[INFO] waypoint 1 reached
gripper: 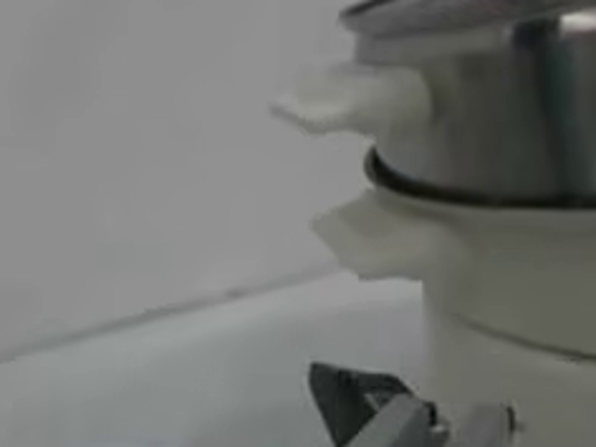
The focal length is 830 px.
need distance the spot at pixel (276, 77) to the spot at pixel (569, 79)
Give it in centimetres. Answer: approximately 42.1 cm
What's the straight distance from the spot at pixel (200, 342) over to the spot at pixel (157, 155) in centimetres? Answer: approximately 15.7 cm
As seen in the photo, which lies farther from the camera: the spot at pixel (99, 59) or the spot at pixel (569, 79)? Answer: the spot at pixel (99, 59)
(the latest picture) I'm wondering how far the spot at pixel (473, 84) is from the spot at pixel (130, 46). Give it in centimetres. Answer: approximately 40.9 cm
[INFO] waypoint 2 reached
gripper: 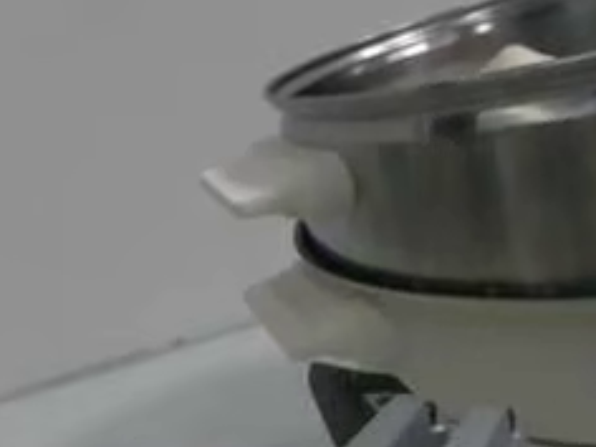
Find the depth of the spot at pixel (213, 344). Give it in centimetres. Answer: approximately 69.0 cm
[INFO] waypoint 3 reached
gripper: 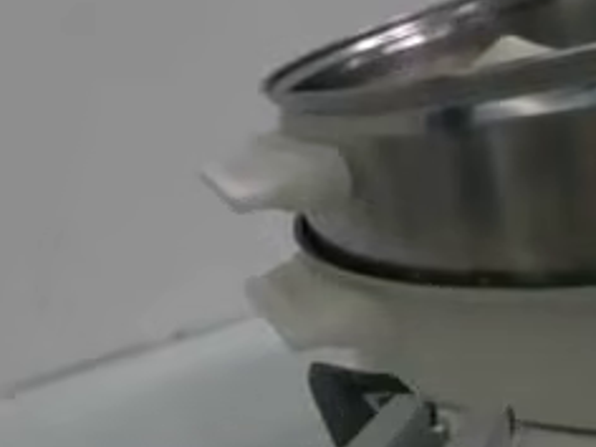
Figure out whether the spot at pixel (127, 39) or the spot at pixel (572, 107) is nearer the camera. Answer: the spot at pixel (572, 107)
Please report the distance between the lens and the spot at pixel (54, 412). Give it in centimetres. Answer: approximately 62.2 cm
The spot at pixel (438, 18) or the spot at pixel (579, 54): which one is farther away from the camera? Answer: the spot at pixel (438, 18)
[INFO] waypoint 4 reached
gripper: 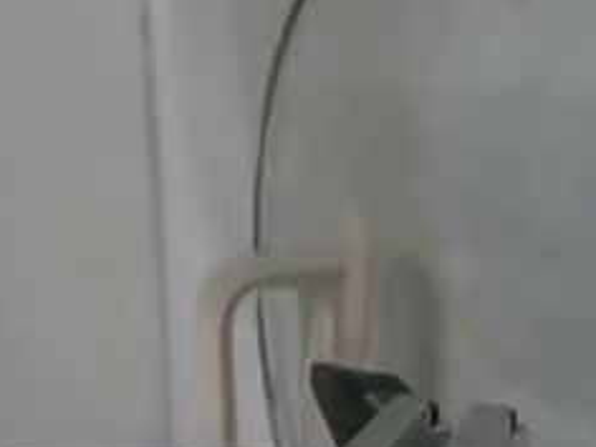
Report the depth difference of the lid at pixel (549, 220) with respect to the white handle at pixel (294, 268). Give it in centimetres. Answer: approximately -15.4 cm
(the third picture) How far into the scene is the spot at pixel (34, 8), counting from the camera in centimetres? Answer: approximately 62.2 cm
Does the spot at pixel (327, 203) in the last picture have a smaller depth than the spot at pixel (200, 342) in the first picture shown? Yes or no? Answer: yes
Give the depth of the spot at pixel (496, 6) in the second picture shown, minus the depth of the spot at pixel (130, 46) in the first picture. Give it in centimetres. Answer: -14.1 cm
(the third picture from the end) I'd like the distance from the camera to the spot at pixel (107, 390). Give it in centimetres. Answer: approximately 64.8 cm
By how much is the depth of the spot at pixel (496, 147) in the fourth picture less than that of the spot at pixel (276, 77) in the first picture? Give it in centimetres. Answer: 45.3 cm
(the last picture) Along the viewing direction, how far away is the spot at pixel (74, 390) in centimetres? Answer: approximately 61.7 cm
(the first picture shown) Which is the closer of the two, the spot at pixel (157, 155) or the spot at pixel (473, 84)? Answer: the spot at pixel (473, 84)
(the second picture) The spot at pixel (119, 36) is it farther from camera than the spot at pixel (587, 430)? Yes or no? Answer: yes
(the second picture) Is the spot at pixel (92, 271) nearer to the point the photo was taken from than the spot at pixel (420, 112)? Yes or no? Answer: no
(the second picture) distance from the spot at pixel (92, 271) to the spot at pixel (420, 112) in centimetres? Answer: approximately 45.0 cm
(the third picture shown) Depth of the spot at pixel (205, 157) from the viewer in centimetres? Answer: approximately 68.8 cm
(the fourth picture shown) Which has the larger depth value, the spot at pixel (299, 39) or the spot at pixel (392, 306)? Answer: the spot at pixel (299, 39)
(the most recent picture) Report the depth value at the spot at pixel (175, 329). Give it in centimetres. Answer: approximately 59.2 cm
